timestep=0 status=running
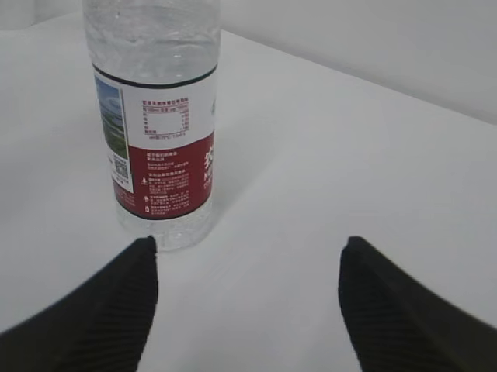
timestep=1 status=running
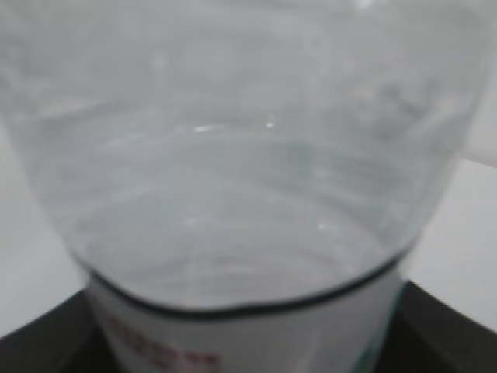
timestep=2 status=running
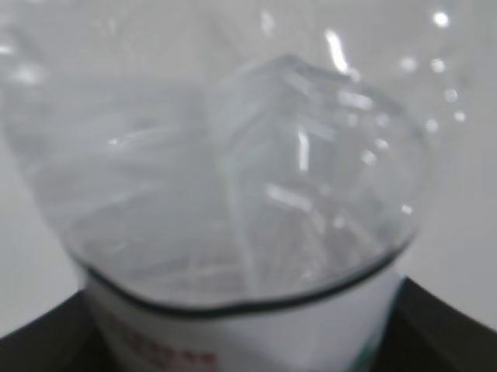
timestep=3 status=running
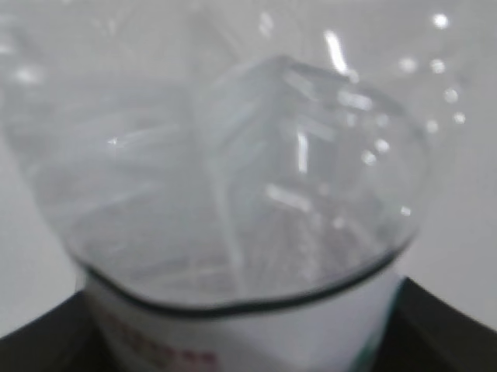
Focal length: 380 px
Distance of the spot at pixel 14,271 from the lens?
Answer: Around 306 millimeters
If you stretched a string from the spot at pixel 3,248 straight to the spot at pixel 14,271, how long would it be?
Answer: Around 21 millimeters
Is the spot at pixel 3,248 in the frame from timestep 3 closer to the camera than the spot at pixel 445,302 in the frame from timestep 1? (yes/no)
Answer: No
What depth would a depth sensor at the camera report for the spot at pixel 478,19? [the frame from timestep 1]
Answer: Around 352 millimeters
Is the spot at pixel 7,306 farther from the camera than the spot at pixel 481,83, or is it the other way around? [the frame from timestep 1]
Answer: The spot at pixel 481,83
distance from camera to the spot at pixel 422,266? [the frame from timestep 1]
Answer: Around 281 millimeters
